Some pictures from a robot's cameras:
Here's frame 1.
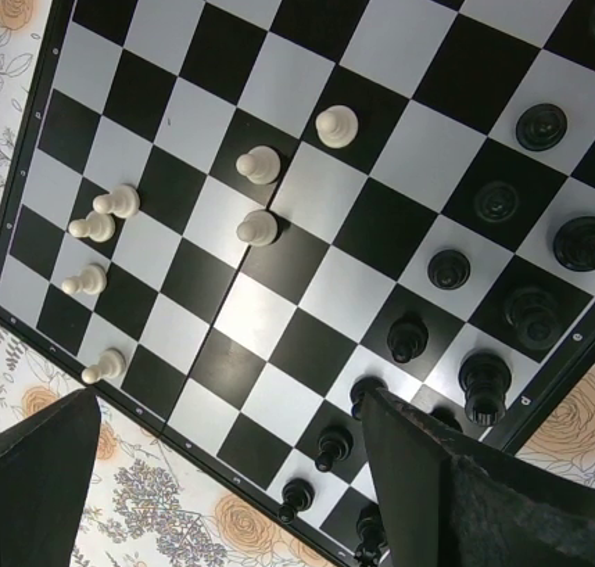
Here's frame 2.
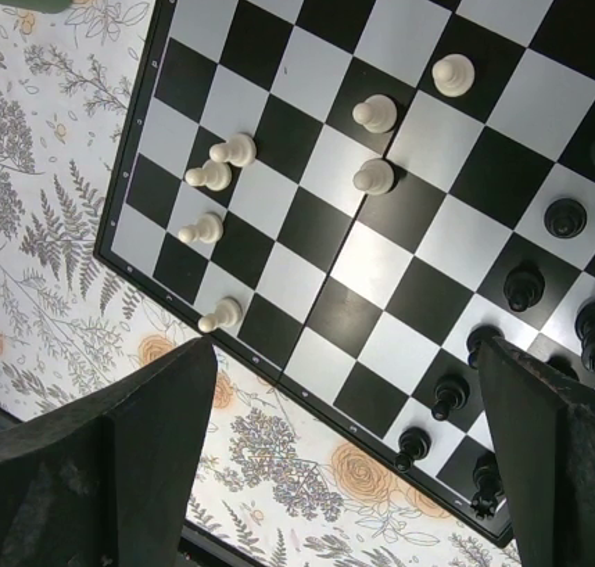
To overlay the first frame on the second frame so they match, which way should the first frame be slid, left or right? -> Right
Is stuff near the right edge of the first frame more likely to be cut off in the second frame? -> Yes
